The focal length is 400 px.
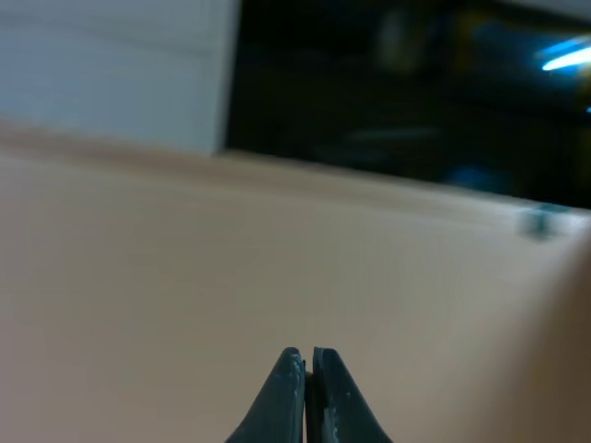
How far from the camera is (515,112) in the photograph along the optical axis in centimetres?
282.2

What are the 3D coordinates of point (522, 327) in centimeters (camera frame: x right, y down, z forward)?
(32.0, 15.0, 54.6)

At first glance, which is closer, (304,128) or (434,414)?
(434,414)

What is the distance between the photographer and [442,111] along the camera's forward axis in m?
2.682

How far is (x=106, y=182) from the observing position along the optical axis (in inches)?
16.44

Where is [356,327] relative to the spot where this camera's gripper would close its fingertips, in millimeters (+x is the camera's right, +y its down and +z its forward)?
(72, 96, 393)

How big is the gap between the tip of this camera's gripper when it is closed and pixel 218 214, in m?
0.365

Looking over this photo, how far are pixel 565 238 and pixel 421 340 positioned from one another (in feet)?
0.877

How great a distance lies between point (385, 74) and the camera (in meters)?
2.560

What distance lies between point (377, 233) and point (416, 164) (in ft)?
7.608

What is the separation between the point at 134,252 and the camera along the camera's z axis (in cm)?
42.6

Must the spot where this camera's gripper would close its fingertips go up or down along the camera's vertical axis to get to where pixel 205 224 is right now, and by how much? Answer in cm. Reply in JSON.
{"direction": "up", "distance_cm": 3.1}

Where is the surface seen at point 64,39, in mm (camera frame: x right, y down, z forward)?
(-739, -582, 1296)

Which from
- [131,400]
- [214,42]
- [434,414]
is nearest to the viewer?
[131,400]

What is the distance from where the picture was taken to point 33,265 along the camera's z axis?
0.409m

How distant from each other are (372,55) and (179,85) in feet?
5.104

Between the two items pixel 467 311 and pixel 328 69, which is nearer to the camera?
pixel 467 311

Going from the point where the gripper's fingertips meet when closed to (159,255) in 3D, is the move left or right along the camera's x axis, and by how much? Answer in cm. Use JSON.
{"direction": "left", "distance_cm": 14.8}

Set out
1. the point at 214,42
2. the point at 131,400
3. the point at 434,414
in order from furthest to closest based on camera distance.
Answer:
the point at 214,42, the point at 434,414, the point at 131,400

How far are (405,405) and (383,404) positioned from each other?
1.24 inches

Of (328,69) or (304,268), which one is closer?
(304,268)

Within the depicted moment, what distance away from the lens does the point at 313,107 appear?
2.456 m

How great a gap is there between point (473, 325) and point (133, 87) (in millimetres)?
1292

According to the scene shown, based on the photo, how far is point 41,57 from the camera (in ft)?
4.207

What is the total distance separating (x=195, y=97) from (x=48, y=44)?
1.535 ft

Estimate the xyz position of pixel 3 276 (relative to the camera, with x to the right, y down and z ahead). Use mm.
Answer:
(-290, 54, 404)

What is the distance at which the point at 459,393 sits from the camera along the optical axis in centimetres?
51.9
